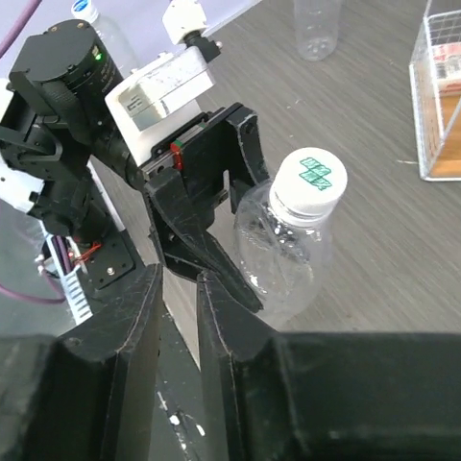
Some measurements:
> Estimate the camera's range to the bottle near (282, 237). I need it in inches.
Somewhere near 7.8 inches.
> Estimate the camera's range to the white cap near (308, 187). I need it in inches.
Somewhere near 6.4 inches.
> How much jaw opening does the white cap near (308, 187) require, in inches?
My estimate is 1.1 inches.
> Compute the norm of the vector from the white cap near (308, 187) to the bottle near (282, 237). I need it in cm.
Approximately 4.3 centimeters.
